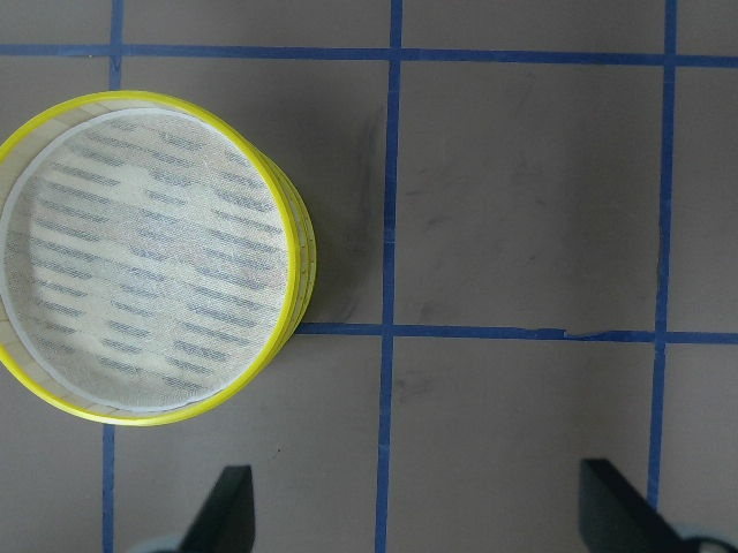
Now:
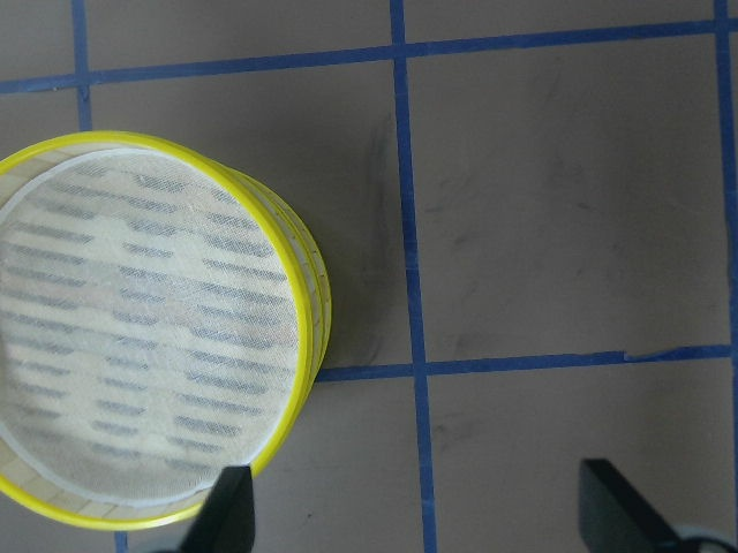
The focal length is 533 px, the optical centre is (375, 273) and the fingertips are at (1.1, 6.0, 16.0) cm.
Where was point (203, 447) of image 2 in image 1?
[195, 368]
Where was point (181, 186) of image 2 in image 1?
[199, 145]
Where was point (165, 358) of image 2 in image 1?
[171, 290]
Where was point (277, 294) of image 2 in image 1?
[272, 244]
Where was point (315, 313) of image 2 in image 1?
[303, 264]
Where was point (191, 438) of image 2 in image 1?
[187, 360]
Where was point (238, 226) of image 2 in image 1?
[244, 184]
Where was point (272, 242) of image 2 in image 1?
[275, 199]
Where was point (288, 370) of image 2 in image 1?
[275, 309]
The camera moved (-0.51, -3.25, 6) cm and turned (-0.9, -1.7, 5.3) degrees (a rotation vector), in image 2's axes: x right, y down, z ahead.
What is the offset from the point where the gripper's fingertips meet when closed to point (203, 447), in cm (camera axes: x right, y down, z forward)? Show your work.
Same point in image 1: (195, 368)
Lens distortion: small
Without the rotation = (195, 368) rotated by (0.9, 1.7, -5.3) degrees = (222, 374)
Parallax in y = 374 − 447 = -73 px
Pixels from centre = 374 − 273 = 101 px
Depth = (focal length × move down − pixels from centre × move ahead) ÷ parallax = (533 × (-3.25) − 101 × 6) ÷ (-73) = (-1732.25 − 606) ÷ (-73) = -2338.25 ÷ (-73) = 32.0 cm
Right of the camera = (x − centre x) × depth ÷ focal length = (203 − 375) × 32.0 ÷ 533 = -10.3 cm
Down from the camera = (y − centre y) × depth ÷ focal length = (447 − 273) × 32.0 ÷ 533 = 10.4 cm
From the fingertips = (right, down, depth) − fingertips = (-10.3, 10.4, 32.0) − (1.1, 6.0, 16.0) = (-11.4, 4.4, 16.0) cm
Would closing now pinch that exact spot? no
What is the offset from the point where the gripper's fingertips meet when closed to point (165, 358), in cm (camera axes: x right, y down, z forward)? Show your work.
Same point in image 1: (171, 290)
Lens distortion: small
Without the rotation = (171, 290) rotated by (0.9, 1.7, -5.3) degrees = (191, 299)
Parallax in y = 299 − 358 = -59 px
Pixels from centre = 299 − 273 = 26 px
Depth = (focal length × move down − pixels from centre × move ahead) ÷ parallax = (533 × (-3.25) − 26 × 6) ÷ (-59) = (-1732.25 − 156) ÷ (-59) = -1888.25 ÷ (-59) = 32.0 cm
Right of the camera = (x − centre x) × depth ÷ focal length = (165 − 375) × 32.0 ÷ 533 = -12.6 cm
Down from the camera = (y − centre y) × depth ÷ focal length = (358 − 273) × 32.0 ÷ 533 = 5.1 cm
From the fingertips = (right, down, depth) − fingertips = (-12.6, 5.1, 32.0) − (1.1, 6.0, 16.0) = (-13.7, -0.9, 16.0) cm
Would closing now pinch that exact spot? no
